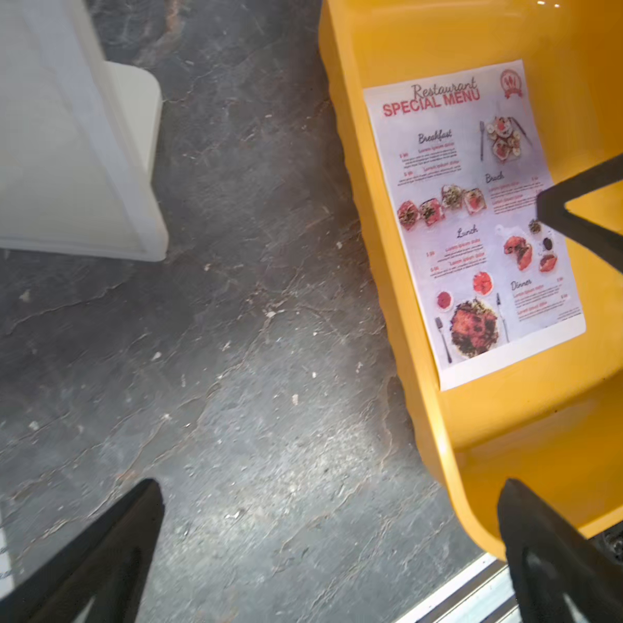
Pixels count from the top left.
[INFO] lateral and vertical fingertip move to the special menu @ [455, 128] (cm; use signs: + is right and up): 9.6, 7.9
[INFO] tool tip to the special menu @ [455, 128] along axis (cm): 22.5
